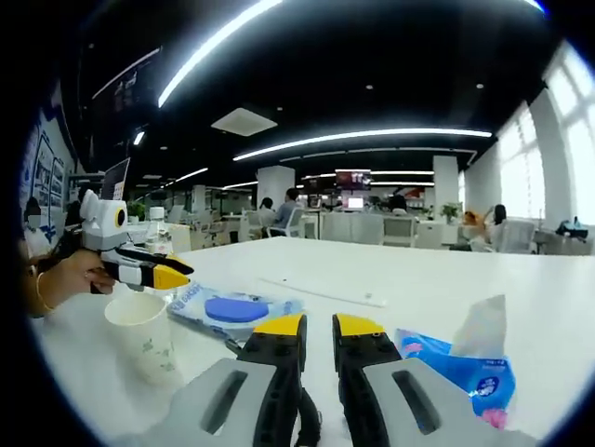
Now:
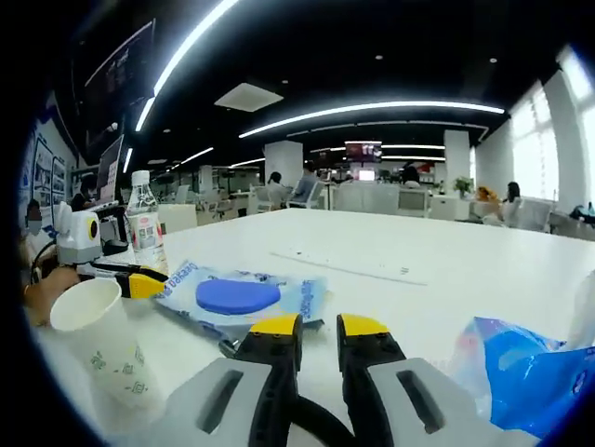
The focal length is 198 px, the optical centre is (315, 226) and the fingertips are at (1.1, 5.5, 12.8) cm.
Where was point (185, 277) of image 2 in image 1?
[194, 295]
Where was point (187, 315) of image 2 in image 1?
[201, 321]
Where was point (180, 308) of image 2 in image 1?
[195, 317]
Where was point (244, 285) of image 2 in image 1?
[241, 303]
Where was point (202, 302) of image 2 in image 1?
[210, 313]
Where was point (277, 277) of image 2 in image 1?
[266, 298]
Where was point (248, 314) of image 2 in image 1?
[247, 322]
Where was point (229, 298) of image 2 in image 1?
[230, 311]
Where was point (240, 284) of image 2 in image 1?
[238, 302]
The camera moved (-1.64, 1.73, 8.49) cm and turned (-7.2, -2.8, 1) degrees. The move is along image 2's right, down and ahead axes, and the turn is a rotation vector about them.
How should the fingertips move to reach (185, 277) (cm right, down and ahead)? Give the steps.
Match in image 1: (194, 295)
Lens distortion: too large to triangulate
Depth by eye ~ 22.6 cm
Right of the camera ~ -18.3 cm
Down from the camera ~ 7.0 cm
From the fingertips = (right, down, depth) - fingertips = (-18.3, 7.0, 22.6) - (1.1, 5.5, 12.8) = (-19.4, 1.5, 9.8) cm
Between the fingers? no
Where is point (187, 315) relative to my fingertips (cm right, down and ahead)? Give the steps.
Match in image 1: (201, 321)
Lens distortion: noticeable, but triangulation still works here
Corrected for the turn = (201, 321) rotated by (7.2, 2.8, -1) degrees = (220, 292)
Shift in x = 220 - 187 = 33 px
Pixels from centre = 220 - 315 = -95 px
Depth = (focal length * move right - pixels from centre * move ahead) / shift = (198 * (-1.64) - (-95) * 8.49) / 33 = (-324.72 - (-806.55)) / 33 = 481.83 / 33 = 14.6 cm
Right of the camera ~ -12.4 cm
Down from the camera ~ 8.5 cm
From the fingertips = (right, down, depth) - fingertips = (-12.4, 8.5, 14.6) - (1.1, 5.5, 12.8) = (-13.5, 3.0, 1.8) cm
Between the fingers? no
